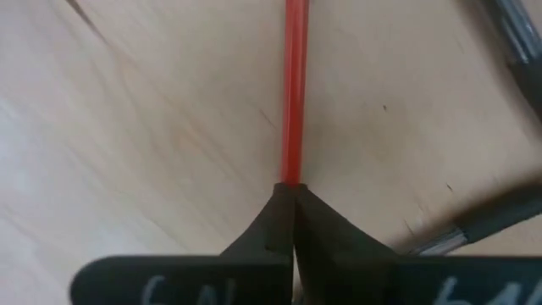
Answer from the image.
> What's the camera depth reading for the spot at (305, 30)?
94 millimetres
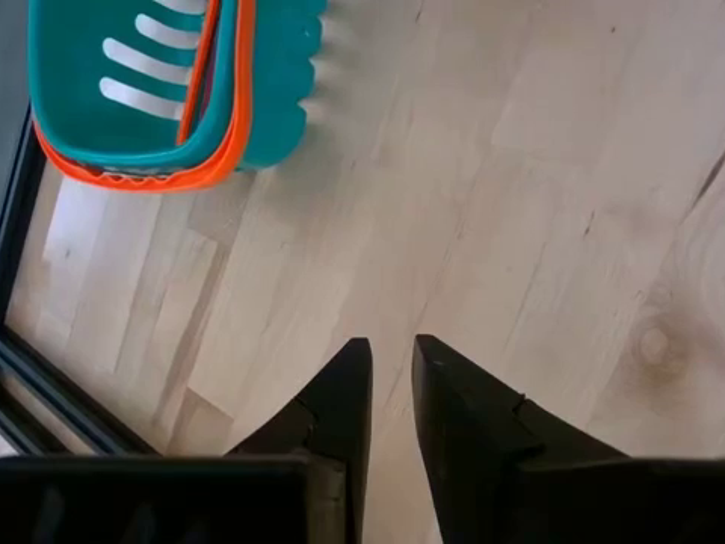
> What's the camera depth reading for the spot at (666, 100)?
228 millimetres
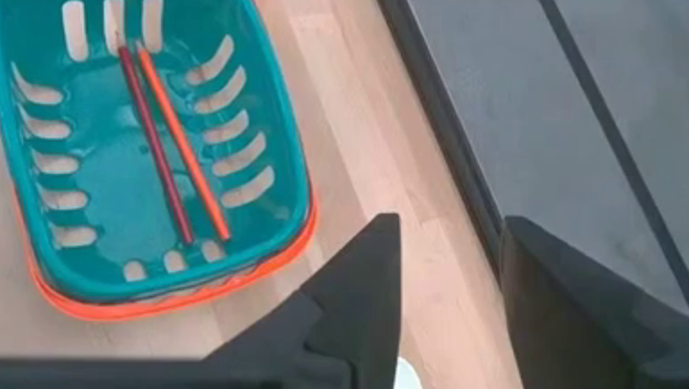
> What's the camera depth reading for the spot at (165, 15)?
451 millimetres
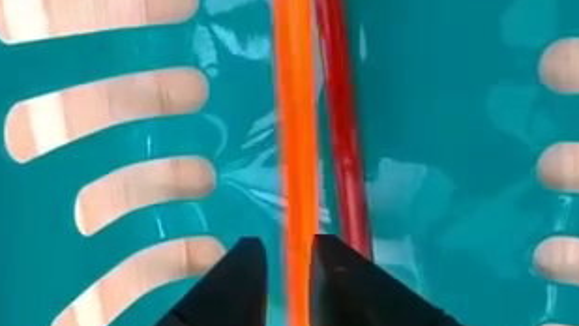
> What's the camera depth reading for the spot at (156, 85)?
169 millimetres
